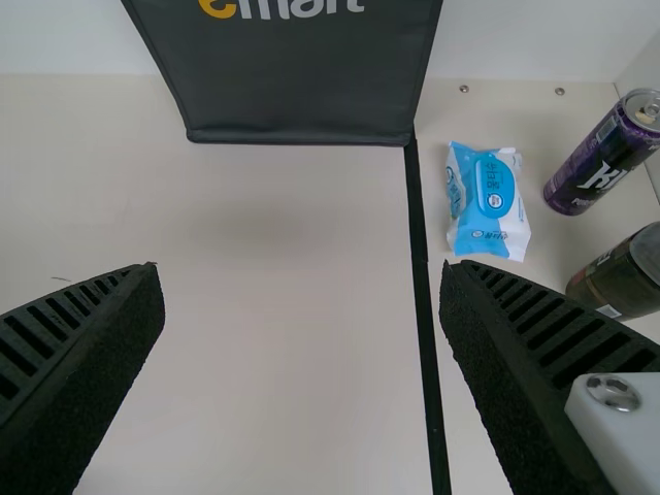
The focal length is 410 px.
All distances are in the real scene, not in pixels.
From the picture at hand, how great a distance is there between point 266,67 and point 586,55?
1.471 ft

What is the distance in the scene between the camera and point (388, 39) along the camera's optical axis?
40.3 cm

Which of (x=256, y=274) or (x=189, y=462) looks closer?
(x=189, y=462)

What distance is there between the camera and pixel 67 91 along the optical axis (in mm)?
574

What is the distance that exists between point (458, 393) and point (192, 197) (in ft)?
1.25

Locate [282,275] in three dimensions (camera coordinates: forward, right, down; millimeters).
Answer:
(462, -56, 33)

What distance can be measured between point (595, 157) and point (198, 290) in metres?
0.45

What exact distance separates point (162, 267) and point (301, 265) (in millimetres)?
160

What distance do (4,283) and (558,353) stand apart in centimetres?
55.9

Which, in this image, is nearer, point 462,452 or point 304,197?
point 462,452

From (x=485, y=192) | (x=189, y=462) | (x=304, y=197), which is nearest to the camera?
(x=189, y=462)

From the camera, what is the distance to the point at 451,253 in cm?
47.9

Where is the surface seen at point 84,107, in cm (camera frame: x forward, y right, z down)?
(56.1, -34.6, -19.5)

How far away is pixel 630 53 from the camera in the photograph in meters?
0.55

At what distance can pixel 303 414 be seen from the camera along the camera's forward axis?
402mm

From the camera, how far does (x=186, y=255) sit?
0.47 metres

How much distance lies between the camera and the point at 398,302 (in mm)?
452

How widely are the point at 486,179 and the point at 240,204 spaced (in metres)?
0.29

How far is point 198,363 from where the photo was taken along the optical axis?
1.379ft

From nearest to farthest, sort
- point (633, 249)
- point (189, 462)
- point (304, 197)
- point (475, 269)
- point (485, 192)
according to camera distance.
point (475, 269) < point (633, 249) < point (189, 462) < point (485, 192) < point (304, 197)

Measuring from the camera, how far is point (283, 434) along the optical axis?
39.4 cm

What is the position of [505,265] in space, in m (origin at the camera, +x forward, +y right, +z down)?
(0.473, 0.205, 0.022)

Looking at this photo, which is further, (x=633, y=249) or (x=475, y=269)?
(x=633, y=249)
